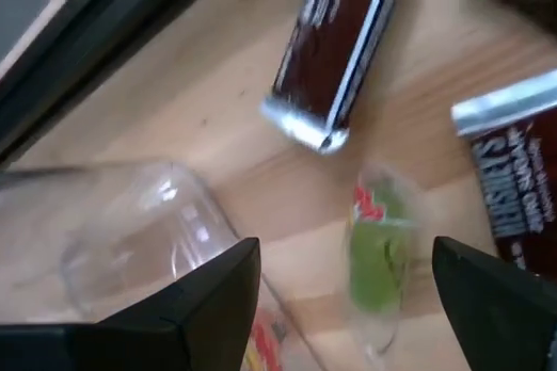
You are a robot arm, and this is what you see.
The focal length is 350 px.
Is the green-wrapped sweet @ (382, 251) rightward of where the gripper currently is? Yes.
